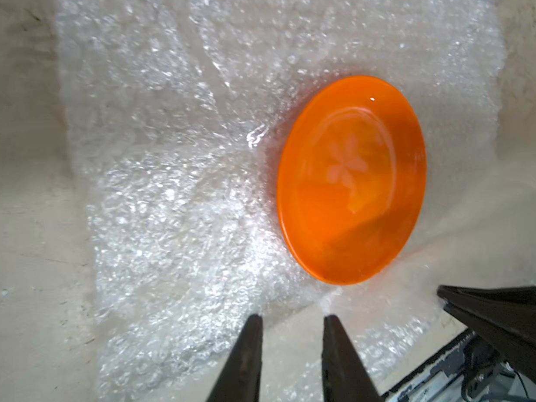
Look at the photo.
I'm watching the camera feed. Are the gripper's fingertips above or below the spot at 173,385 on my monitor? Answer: above
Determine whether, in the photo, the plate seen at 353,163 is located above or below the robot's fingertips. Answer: above
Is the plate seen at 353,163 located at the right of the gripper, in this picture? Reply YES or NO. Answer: YES
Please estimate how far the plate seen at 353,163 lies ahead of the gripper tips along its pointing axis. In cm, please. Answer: 16 cm
